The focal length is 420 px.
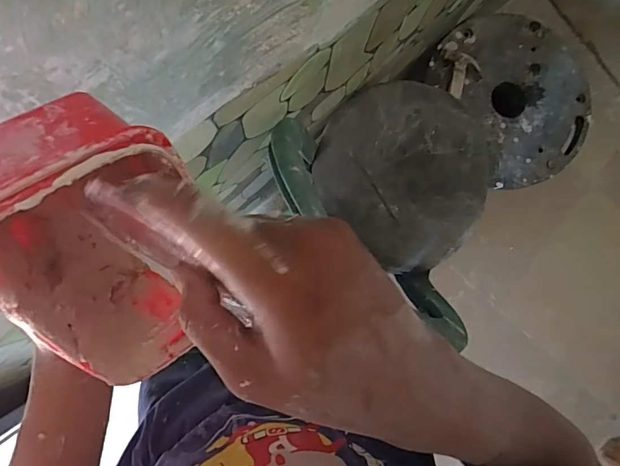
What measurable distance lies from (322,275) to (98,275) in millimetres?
213

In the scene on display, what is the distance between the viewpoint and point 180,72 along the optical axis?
1.172 feet

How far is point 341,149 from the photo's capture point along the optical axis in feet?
2.93

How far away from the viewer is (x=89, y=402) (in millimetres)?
319

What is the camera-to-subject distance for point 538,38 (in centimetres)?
113.8

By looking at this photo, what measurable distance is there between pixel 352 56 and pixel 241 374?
0.62 metres

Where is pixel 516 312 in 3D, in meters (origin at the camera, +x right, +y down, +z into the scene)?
(0.747, 0.287, 1.531)

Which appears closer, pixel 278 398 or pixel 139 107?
pixel 278 398

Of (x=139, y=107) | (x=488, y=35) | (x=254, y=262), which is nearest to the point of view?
(x=254, y=262)

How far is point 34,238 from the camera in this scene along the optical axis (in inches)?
10.44

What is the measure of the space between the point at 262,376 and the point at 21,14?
0.664 ft

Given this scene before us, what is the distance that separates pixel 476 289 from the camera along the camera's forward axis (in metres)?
1.52

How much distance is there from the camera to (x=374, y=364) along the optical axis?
173 mm

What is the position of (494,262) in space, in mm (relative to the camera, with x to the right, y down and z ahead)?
(648, 102, 1486)

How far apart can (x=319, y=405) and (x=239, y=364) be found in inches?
1.47

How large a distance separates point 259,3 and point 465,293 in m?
1.37

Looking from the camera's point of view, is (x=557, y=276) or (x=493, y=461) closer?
(x=493, y=461)

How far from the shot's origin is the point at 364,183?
2.923ft

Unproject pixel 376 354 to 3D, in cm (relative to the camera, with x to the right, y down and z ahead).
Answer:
(2.7, 5.0, 17.3)

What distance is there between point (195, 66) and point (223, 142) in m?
0.23

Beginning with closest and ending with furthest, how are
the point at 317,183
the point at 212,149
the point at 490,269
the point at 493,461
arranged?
the point at 493,461
the point at 212,149
the point at 317,183
the point at 490,269

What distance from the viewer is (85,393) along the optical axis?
12.36 inches

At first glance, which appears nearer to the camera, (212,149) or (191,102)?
(191,102)
